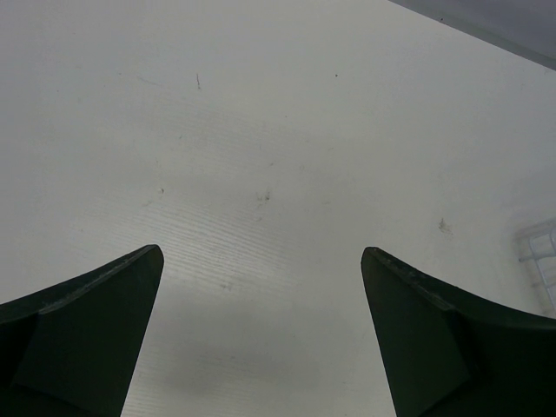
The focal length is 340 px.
Point (172, 264) sits 29.0 centimetres from the camera.
As for point (550, 156) and point (238, 97), the farther away is point (550, 156).
The estimated depth of point (187, 93) from the camera is 32.4 centimetres.
Point (218, 275) lies at a distance from point (187, 93) of about 17.5 centimetres.
Measured from the camera, point (54, 100) is 29.6 centimetres away.
The scene depth at point (443, 227) is 35.6 centimetres.
From the viewpoint of this photo, point (218, 275) is 29.7 centimetres away.
